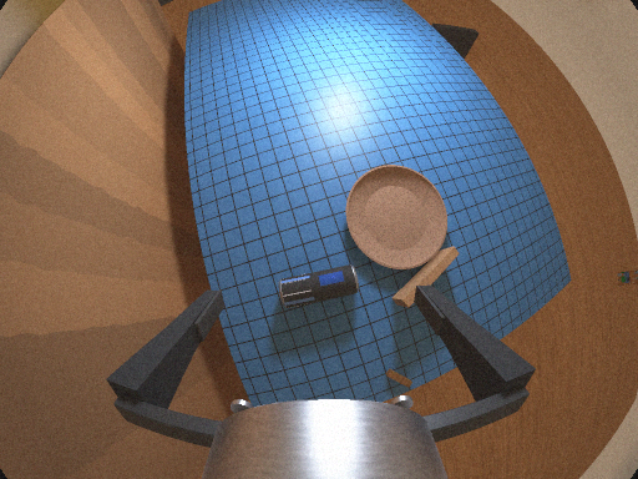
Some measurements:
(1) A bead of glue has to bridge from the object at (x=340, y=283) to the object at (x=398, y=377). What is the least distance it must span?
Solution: 6.7 in
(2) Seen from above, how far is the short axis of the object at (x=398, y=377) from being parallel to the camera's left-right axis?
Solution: 57°
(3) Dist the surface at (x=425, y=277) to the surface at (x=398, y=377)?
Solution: 8.0 in
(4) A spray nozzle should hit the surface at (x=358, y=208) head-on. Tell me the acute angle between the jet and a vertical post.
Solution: 26°
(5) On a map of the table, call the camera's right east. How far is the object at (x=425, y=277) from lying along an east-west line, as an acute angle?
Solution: 40°
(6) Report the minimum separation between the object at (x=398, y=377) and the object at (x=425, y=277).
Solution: 5.1 in
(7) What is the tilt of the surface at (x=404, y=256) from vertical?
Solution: 65°
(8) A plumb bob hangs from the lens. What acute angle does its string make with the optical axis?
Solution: 11°
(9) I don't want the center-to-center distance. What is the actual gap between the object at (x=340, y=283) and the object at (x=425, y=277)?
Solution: 2.8 in
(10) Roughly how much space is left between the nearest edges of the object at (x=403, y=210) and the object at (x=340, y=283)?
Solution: 1.3 in
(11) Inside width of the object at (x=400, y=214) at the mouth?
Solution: 8.1 in
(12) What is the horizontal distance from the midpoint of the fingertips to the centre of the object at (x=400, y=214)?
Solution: 8.3 in
